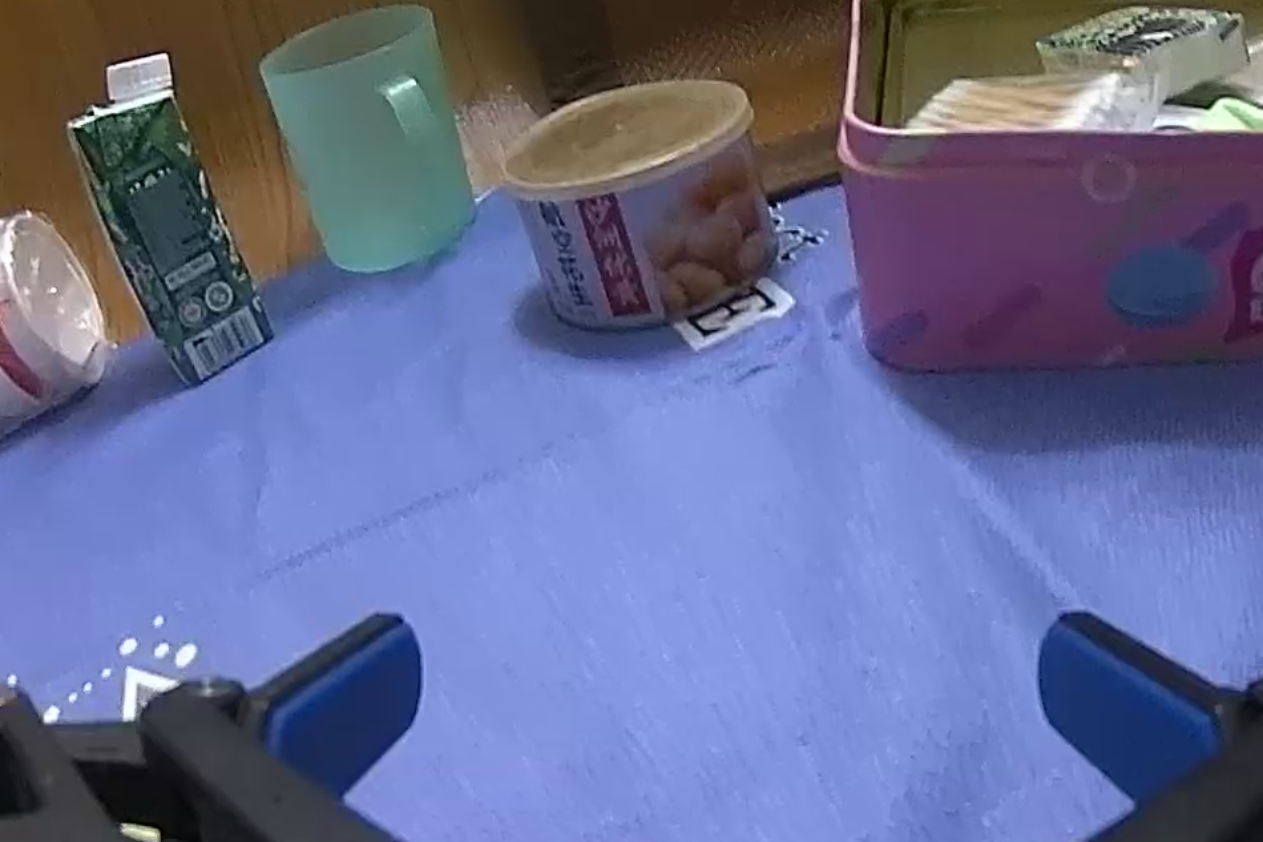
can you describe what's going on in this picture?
a gripper with two blue-padded fingers is held open over a blue cloth. several household items are lined up along the far side of the cloth, including containers and a drinking vessel, with a wooden surface behind them. nothing is between the fingers right now.
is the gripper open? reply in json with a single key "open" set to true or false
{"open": true}
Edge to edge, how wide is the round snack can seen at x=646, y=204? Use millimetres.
About 76 mm
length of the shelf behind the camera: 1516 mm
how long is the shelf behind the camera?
the shelf behind the camera is 1516 mm long.
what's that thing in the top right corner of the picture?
it's a pink plastic bin with some packets and other bits inside.
